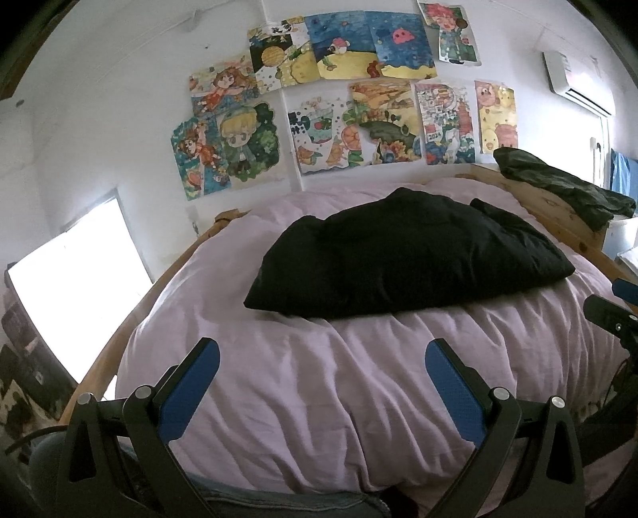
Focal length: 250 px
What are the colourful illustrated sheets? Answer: Posters or art prints
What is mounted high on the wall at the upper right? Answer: A white air conditioner
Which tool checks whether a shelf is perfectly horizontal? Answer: A spirit level
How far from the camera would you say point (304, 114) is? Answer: 0.808 m
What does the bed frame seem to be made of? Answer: It seems to be made of light-coloured wood.
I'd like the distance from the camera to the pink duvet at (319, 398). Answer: 0.243 m
